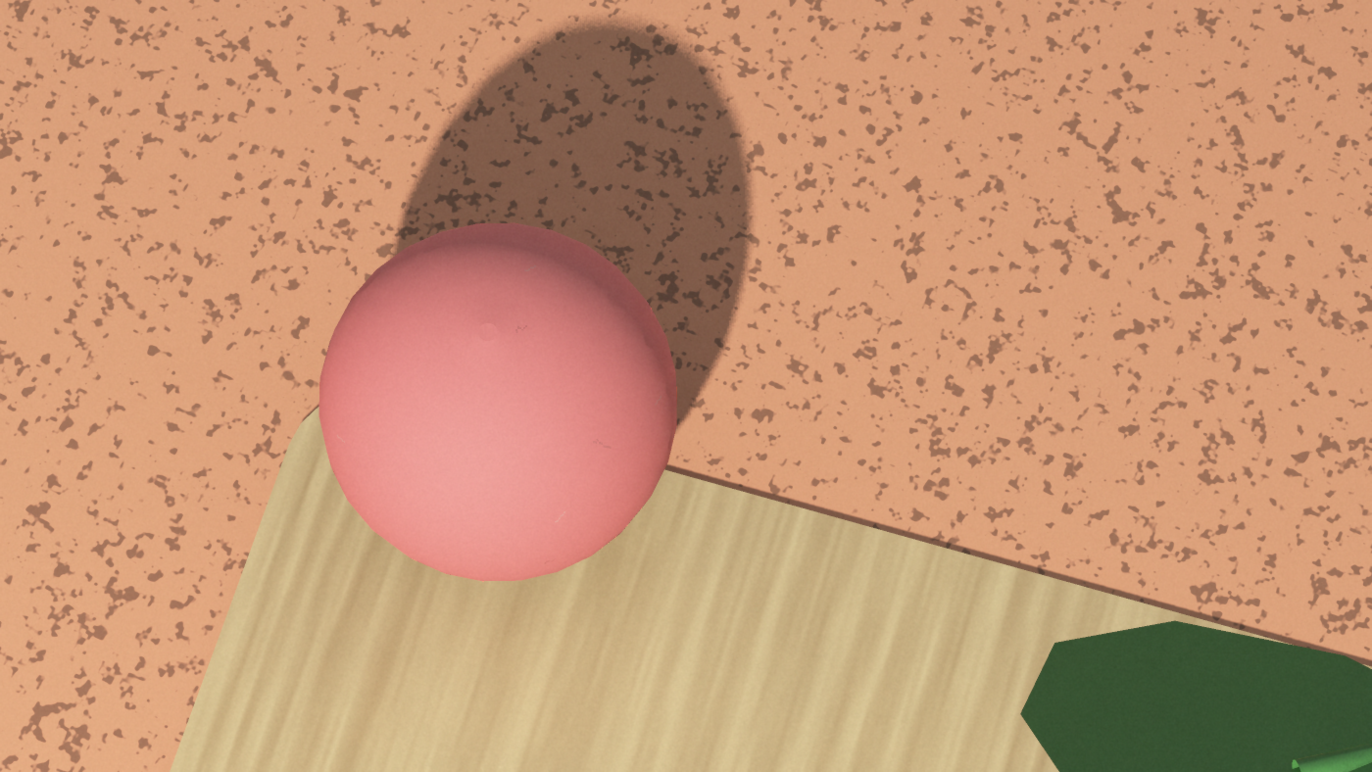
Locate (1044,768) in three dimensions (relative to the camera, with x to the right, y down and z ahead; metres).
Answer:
(0.057, 0.061, 0.654)

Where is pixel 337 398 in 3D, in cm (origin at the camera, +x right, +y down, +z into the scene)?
(-5.4, 0.2, 63.5)

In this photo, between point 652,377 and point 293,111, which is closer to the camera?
point 652,377

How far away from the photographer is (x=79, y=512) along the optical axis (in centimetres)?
67.5

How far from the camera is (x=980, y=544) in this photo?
67.0cm

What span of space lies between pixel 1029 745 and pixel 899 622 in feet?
0.10

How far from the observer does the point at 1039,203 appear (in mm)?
693

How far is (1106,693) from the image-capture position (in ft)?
1.43

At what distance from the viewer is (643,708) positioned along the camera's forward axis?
2.163 feet

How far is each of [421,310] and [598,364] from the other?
2.8 cm

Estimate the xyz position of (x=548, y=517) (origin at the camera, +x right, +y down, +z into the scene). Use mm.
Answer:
(-21, 20, 629)

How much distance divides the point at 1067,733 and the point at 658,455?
21.4 cm

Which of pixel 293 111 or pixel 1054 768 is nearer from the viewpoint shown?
pixel 1054 768

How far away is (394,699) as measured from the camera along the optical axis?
0.66 metres

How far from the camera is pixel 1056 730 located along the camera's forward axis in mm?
433

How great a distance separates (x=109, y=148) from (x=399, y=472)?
106 millimetres

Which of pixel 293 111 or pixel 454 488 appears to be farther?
pixel 293 111

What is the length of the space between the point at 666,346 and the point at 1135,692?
0.22 metres

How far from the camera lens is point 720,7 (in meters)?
0.71

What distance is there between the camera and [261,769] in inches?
25.84

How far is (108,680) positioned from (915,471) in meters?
0.14
